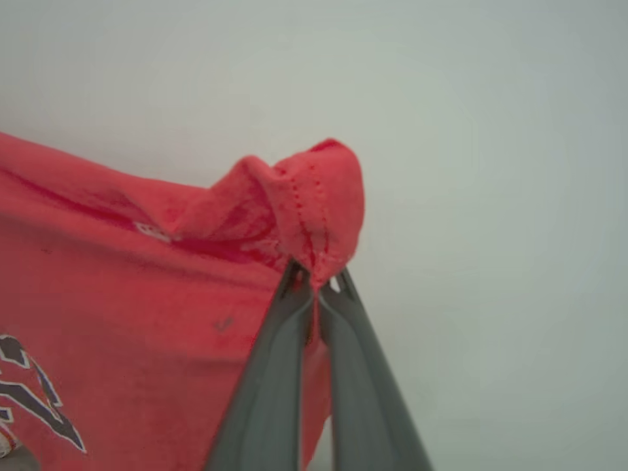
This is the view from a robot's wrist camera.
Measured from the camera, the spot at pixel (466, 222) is 22.4 centimetres away.
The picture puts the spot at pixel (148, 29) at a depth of 19.4 centimetres.
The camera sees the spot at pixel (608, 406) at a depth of 27.9 centimetres.
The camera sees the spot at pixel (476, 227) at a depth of 22.4 centimetres.
